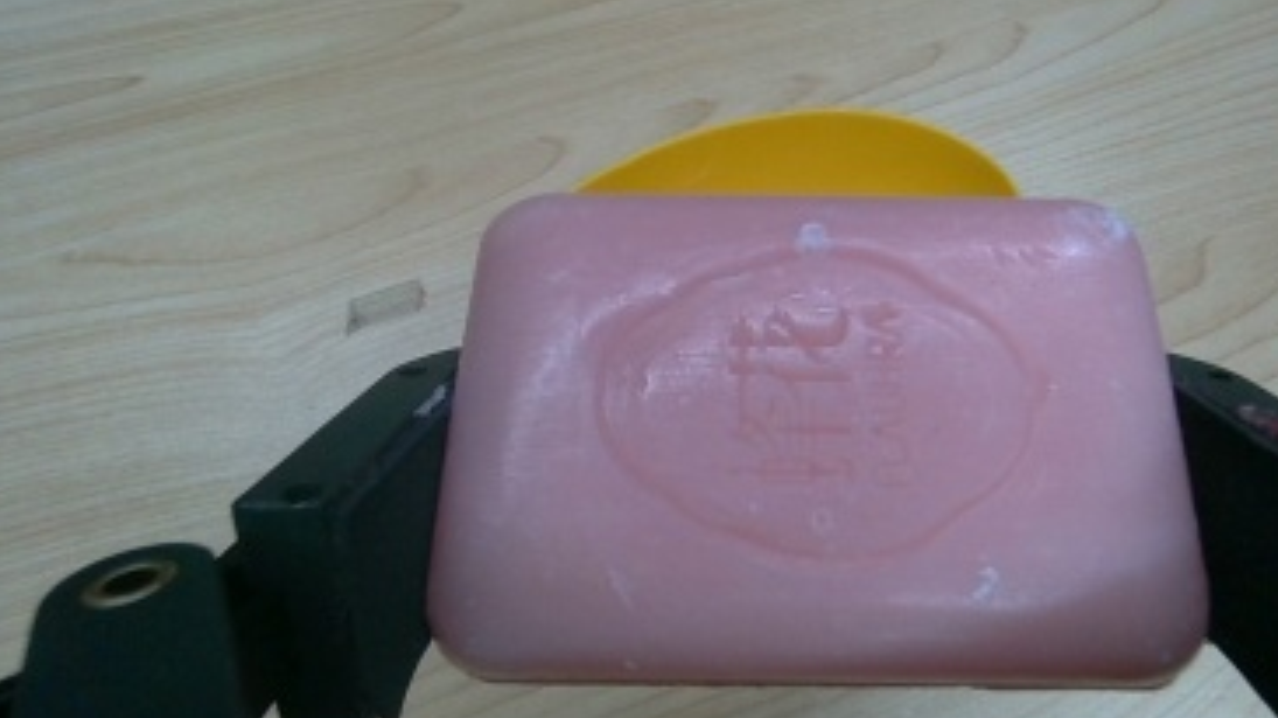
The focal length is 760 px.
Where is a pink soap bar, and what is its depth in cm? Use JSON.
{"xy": [814, 457], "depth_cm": 7.4}
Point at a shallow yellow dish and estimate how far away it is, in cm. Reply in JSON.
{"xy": [810, 152], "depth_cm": 17.7}
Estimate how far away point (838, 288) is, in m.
0.079
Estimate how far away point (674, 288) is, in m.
0.080
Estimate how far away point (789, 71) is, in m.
0.252
